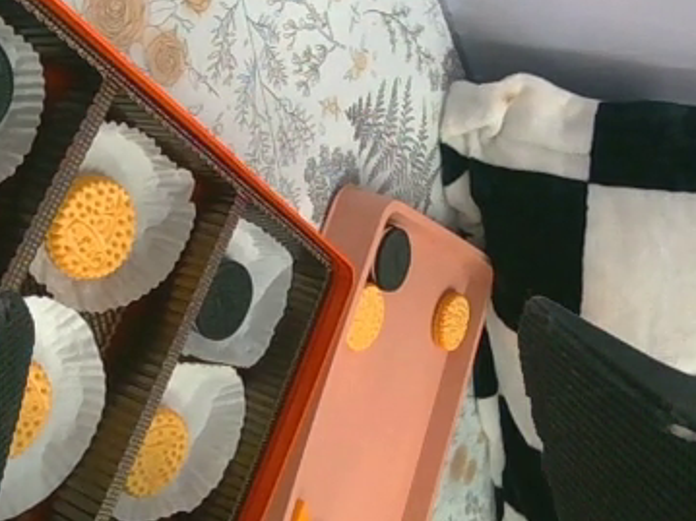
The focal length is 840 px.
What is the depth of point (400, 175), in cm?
64.2
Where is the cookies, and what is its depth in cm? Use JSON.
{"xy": [92, 223], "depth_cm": 38.2}
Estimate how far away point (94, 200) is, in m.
0.38
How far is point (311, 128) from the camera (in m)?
0.54
